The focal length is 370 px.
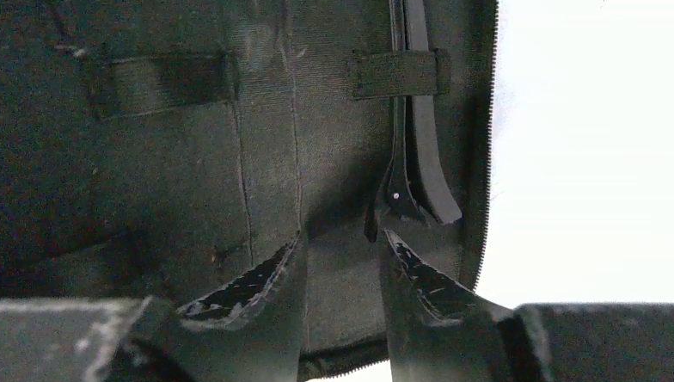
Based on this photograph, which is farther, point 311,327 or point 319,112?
point 311,327

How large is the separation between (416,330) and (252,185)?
0.280ft

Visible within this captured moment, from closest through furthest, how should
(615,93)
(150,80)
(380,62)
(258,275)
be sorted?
(258,275) < (150,80) < (380,62) < (615,93)

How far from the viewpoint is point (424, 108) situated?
143mm

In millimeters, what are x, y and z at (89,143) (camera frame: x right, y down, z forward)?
(-76, -15, 115)

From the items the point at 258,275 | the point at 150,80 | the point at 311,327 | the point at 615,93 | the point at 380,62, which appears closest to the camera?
the point at 258,275

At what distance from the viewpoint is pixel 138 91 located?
11.6cm

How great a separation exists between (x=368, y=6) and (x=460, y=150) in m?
0.08

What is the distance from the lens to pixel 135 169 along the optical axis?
0.12 m

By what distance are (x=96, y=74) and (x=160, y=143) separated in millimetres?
26

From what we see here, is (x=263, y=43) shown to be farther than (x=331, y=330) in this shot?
No

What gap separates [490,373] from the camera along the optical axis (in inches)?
1.76

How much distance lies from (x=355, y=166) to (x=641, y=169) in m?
0.20

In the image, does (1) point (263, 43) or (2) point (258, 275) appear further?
(1) point (263, 43)

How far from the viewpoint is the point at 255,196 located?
139 millimetres

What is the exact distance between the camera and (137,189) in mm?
124

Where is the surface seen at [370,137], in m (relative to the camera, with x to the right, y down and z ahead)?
(0.013, -0.021, 0.145)

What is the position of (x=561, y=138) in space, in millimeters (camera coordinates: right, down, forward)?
(121, -28, 195)

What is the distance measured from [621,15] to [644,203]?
121 millimetres

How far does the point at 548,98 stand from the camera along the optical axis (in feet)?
0.61

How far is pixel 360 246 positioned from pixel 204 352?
11.9 centimetres

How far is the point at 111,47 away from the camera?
110 mm

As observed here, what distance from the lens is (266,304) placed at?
0.243 ft
